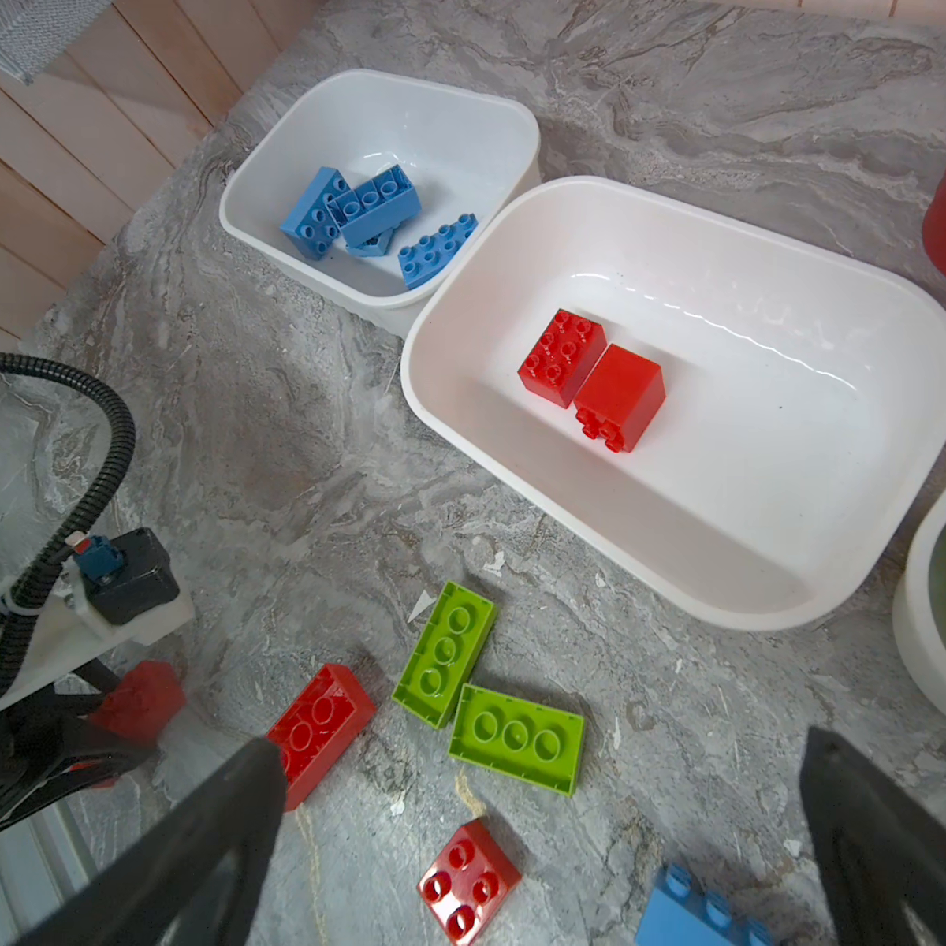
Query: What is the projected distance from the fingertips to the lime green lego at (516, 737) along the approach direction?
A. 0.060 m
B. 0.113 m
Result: B
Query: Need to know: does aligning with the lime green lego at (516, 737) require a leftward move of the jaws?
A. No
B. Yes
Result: B
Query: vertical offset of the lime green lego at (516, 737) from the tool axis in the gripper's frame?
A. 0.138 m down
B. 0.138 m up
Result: A
